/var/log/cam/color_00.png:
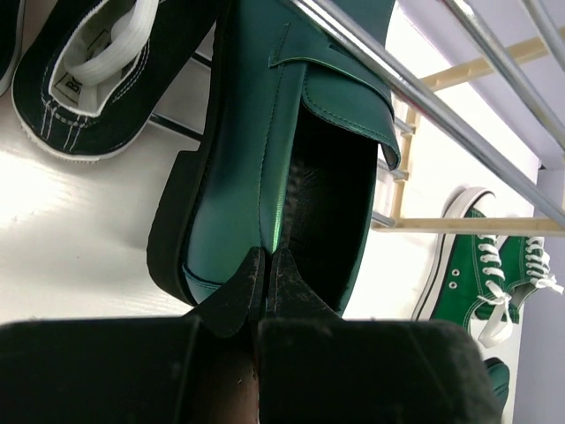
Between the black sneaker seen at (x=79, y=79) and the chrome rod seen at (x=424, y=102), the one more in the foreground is the chrome rod.
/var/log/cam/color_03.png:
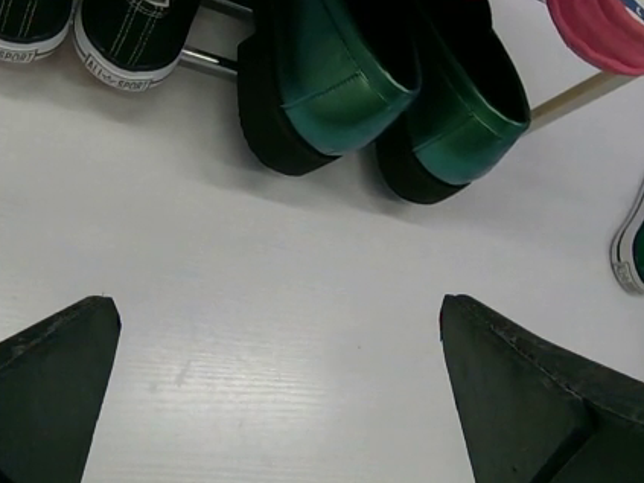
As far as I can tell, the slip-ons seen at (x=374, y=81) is 334 millimetres from the camera.
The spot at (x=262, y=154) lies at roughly 383 millimetres from the camera.
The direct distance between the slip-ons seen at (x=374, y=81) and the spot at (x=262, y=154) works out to 89 millimetres.
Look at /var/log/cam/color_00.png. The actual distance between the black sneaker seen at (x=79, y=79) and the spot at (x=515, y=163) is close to 725 millimetres.
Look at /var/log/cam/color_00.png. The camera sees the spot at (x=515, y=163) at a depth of 651 millimetres.
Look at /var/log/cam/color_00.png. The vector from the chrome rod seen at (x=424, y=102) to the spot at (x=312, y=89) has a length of 46 millimetres.
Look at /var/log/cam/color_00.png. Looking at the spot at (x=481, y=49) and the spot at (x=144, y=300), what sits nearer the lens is the spot at (x=481, y=49).
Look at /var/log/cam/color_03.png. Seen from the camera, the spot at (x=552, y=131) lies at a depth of 644 millimetres.
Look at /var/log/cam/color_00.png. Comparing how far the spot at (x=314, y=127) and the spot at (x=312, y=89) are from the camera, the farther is the spot at (x=314, y=127).
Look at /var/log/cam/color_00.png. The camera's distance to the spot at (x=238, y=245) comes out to 144 millimetres.
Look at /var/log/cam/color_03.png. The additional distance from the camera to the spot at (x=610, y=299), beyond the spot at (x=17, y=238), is 279 millimetres.
